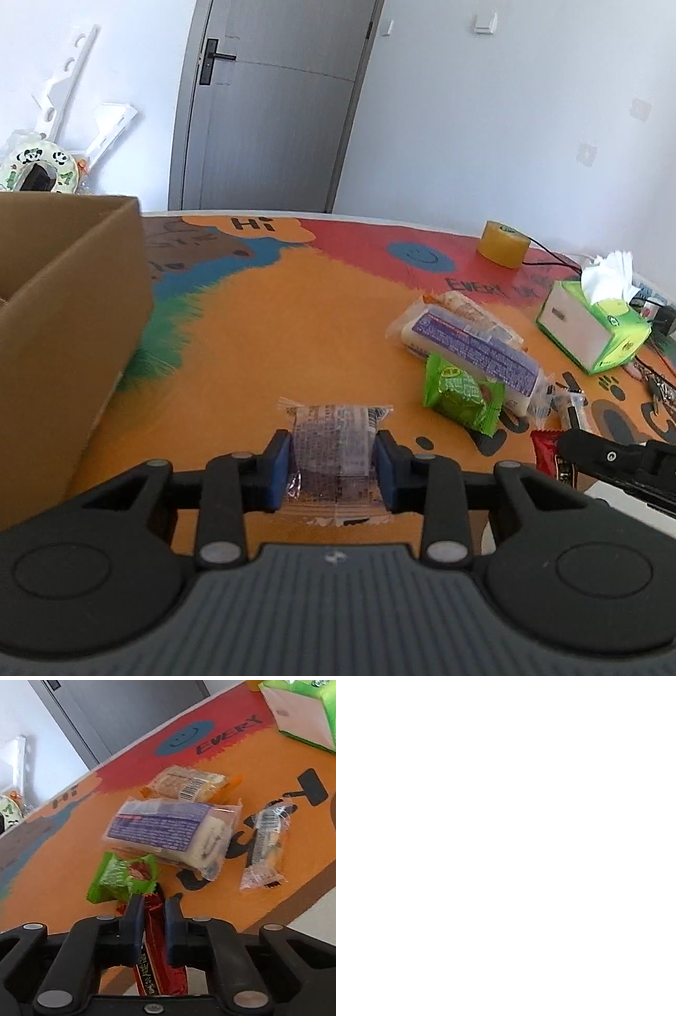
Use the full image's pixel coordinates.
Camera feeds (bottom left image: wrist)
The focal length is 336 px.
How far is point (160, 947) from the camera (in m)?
0.119
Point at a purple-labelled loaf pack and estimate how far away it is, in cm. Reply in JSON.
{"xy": [171, 830], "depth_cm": 23.8}
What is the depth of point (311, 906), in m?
0.163
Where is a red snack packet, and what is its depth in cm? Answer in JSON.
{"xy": [156, 958], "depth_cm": 11.7}
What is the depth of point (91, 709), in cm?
182.2
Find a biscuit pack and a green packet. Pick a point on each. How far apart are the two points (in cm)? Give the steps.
Biscuit pack: at (187, 784), depth ≈ 29.1 cm
Green packet: at (122, 880), depth ≈ 23.1 cm
Offset in the image plane ≈ 9.0 cm
Depth offset = 29.1 - 23.1 = 6.0 cm
Total distance = √(offset in the image plane² + depth offset²) = √(9.0² + 6.0²) = 10.8 cm
